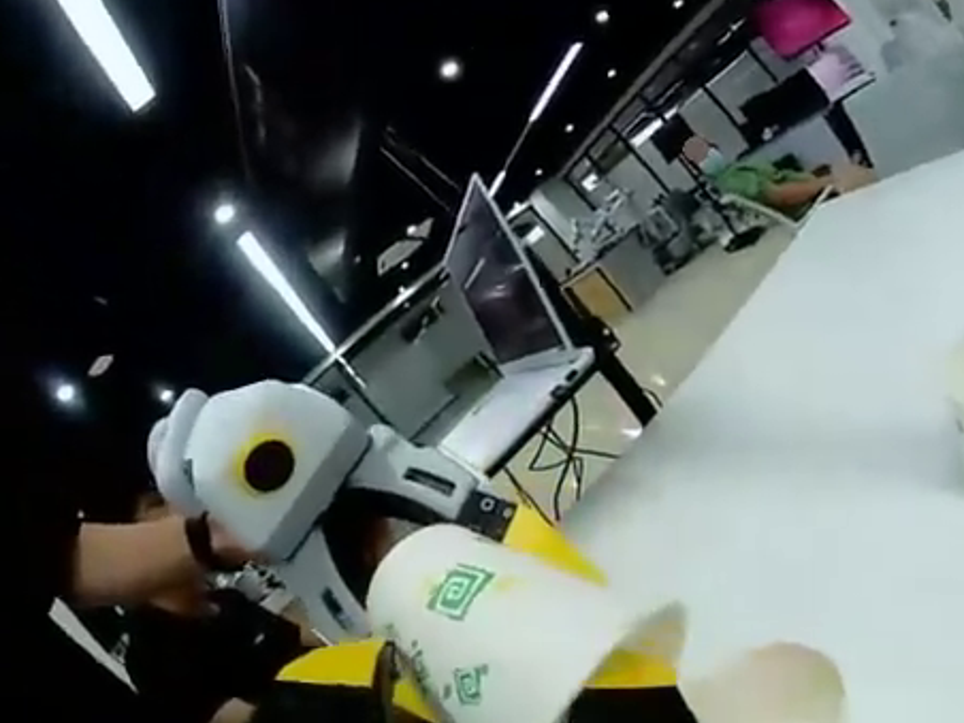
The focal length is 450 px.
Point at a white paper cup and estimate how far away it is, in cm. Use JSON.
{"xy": [502, 636], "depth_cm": 9.5}
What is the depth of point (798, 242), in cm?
68.7
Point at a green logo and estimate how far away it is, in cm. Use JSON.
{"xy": [463, 583], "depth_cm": 11.5}
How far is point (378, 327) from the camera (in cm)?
488.2
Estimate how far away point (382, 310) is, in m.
4.821
